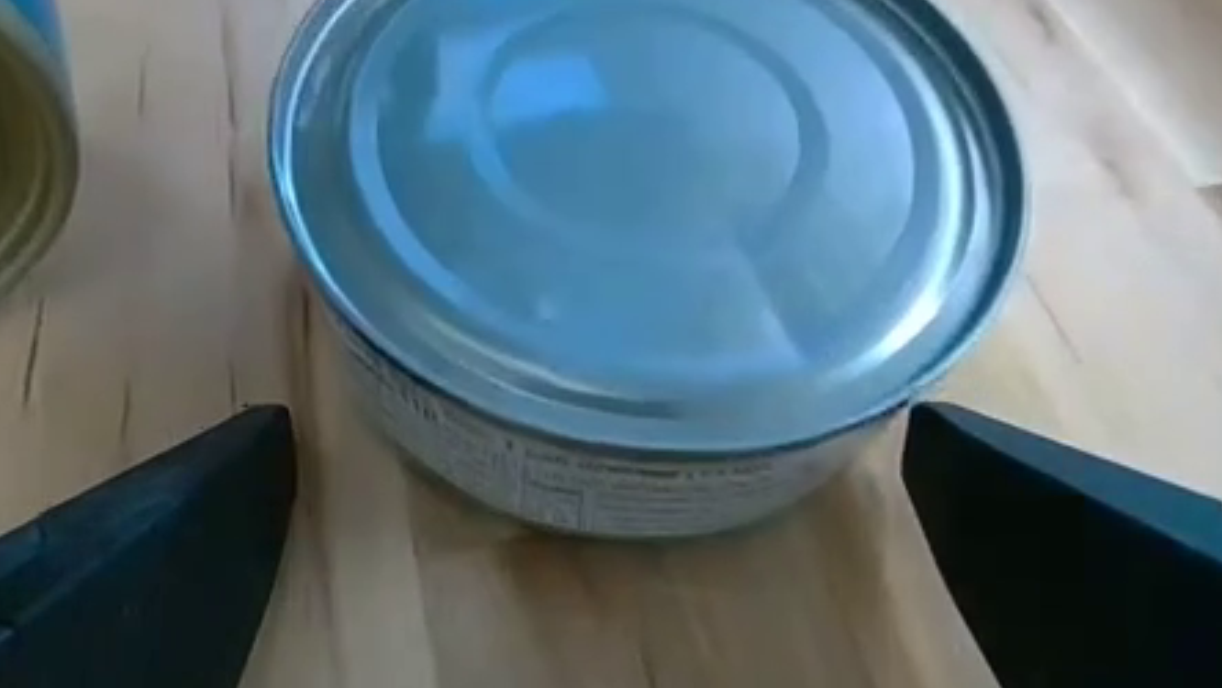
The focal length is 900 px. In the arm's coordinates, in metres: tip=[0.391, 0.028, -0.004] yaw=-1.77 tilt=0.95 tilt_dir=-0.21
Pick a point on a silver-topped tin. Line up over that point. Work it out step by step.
Silver-topped tin: at (653, 205)
Going straight down, the gripper lands at: (609, 437)
Error right in the image ≈ 0.003 m
Error up in the image ≈ 0.015 m
Image right, in the arm's axes = (cos(yaw), sin(yaw)) = (cos(-1.77), sin(-1.77)) = (-0.198, -0.980)
Image up, in the arm's axes = (-sin(yaw), cos(yaw)) = (0.980, -0.198)
Move = error right × image right + error up × image up = 0.003 × (-0.198, -0.980) + 0.015 × (0.980, -0.198) = (0.014, -0.006) m
Target = tip + move = (0.391, 0.028) + (0.014, -0.006) = (0.405, 0.022) m
Length of the move = √(0.014² + (-0.006)²) = 0.015 m
Lined up before the move (within 0.02 m)? 0.015 < 0.02, so yes
